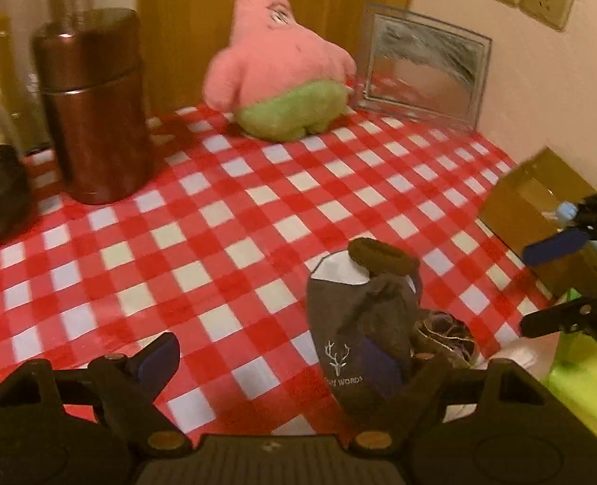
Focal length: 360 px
In this image, the depth of the spot at pixel x=19, y=413 is roughly 0.052 m.
By my estimate, the spot at pixel x=500, y=261 is 0.358 m from the camera.
The depth of the spot at pixel x=4, y=316 is 0.231 m.
The estimated depth of the spot at pixel x=125, y=42 from the camera is 0.259 m.
From the viewpoint of this photo, the spot at pixel x=440, y=303 is 0.312 m away.
The spot at pixel x=408, y=278 sits 0.281 m from the camera.
As the crow flies, the spot at pixel x=408, y=278 to the spot at pixel x=19, y=413 is 0.273 m.
